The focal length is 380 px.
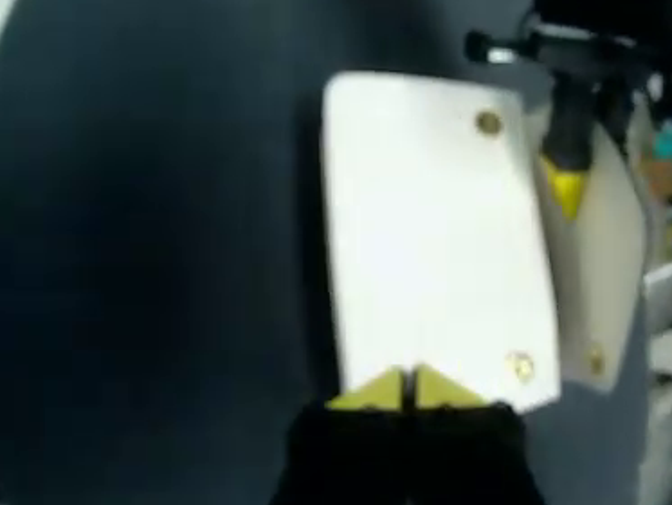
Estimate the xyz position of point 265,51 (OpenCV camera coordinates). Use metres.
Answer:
(-0.054, -0.137, 0.238)

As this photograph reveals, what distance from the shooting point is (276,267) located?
22.7cm

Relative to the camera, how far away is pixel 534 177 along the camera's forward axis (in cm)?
22.6

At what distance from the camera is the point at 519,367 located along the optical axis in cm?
19.0

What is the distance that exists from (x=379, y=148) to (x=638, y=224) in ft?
0.464

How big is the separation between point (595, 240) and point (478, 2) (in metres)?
0.299

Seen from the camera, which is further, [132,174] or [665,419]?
[665,419]

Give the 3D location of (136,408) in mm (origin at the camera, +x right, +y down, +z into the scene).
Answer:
(-117, 89, 186)

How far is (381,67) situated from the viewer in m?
0.270

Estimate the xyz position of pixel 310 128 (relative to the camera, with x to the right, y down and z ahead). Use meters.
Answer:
(-0.018, -0.081, 0.245)

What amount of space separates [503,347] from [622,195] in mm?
105

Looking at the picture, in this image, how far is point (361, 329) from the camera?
0.585ft

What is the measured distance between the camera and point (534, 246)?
0.671ft

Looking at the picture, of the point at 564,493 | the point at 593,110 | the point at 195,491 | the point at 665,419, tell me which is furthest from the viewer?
the point at 665,419

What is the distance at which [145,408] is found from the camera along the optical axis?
0.188 meters

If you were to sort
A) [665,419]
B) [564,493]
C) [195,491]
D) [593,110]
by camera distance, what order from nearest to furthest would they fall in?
[593,110] → [195,491] → [564,493] → [665,419]

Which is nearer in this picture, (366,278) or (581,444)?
(366,278)

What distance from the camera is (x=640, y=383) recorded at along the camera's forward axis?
0.362 metres

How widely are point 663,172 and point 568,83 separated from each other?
226.0 cm

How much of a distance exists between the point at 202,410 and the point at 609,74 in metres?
0.285

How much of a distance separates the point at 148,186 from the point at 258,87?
96 mm

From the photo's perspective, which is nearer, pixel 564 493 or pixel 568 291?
pixel 568 291

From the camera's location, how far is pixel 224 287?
0.705 feet
